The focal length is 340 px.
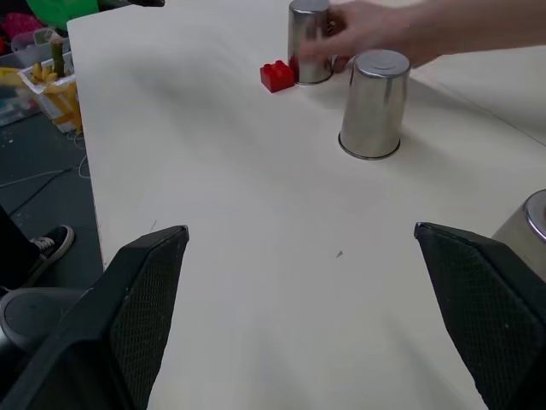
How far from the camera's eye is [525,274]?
0.222 feet

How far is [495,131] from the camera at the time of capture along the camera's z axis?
329 mm

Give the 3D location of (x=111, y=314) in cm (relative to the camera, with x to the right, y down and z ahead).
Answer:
(-2.8, 1.9, 5.9)

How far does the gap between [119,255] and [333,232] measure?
0.208 metres

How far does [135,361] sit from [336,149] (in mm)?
292

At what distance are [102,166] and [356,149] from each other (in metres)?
0.252

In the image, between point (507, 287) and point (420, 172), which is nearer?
point (507, 287)

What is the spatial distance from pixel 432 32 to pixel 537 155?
147mm

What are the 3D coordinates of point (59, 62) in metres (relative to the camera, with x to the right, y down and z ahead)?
(-0.801, -0.544, 1.274)

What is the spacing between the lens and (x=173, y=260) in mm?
90

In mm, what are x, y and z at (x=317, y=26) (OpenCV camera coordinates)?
(53, -193, 362)

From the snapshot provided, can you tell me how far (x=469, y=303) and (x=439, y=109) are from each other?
335 mm

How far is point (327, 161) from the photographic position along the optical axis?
320 mm

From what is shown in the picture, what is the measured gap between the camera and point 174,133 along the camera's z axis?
36.5 cm

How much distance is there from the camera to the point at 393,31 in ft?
1.010

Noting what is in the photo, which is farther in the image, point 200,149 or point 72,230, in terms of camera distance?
point 72,230

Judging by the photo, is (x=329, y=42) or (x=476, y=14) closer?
(x=476, y=14)

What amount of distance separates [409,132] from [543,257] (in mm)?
204

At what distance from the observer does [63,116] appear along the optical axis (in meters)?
1.337

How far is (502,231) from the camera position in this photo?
0.184 metres

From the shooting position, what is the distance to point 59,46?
50.03 inches

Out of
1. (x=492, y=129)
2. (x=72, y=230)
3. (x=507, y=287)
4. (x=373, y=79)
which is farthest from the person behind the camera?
(x=72, y=230)

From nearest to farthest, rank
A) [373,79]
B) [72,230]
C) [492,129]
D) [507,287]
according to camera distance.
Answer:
[507,287], [373,79], [492,129], [72,230]
